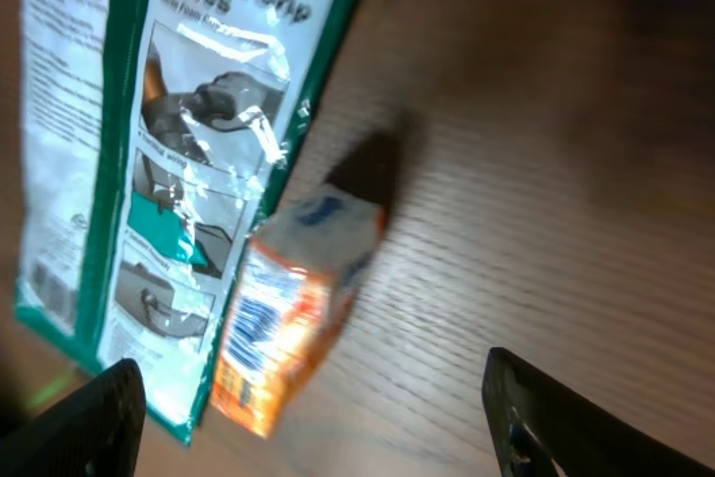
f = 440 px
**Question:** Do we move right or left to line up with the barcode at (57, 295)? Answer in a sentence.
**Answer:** With the gripper as reference, the barcode at (57, 295) sits to the left.

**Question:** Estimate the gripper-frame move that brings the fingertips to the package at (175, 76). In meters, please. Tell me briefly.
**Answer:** It's 0.045 meters left, 0.057 meters up and 0.086 meters forward.

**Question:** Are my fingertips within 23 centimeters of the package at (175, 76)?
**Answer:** Yes.

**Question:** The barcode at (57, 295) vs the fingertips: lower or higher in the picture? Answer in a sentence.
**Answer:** In the picture, the barcode at (57, 295) appears higher than the fingertips.

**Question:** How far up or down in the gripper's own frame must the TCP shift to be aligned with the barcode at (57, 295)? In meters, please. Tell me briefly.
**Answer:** The gripper should go 0.061 meters down.

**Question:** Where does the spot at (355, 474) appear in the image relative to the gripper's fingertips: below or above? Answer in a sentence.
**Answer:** In the image, the spot at (355, 474) is below the gripper's fingertips.

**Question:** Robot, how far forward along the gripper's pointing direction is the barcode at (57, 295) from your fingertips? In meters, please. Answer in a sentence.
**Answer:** The barcode at (57, 295) lies ahead of the gripper tips, along the gripper axis, by 0.133 meters.

